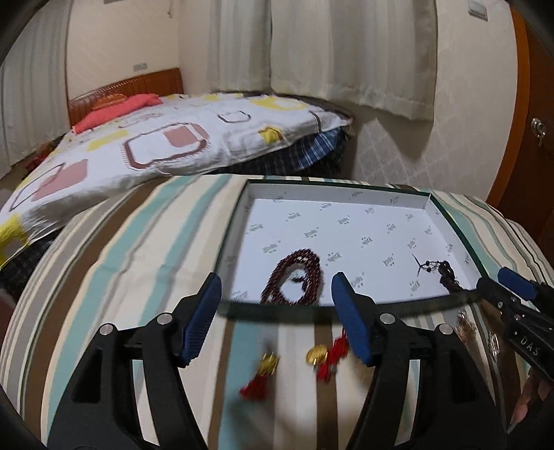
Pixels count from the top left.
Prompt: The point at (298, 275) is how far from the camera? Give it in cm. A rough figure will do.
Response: 22

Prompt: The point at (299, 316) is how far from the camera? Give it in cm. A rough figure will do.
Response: 17

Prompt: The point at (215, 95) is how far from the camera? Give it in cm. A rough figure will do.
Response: 128

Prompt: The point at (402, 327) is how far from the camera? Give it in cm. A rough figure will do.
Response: 7

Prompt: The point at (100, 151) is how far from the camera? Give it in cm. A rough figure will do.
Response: 46

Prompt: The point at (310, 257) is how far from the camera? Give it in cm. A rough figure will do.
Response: 22

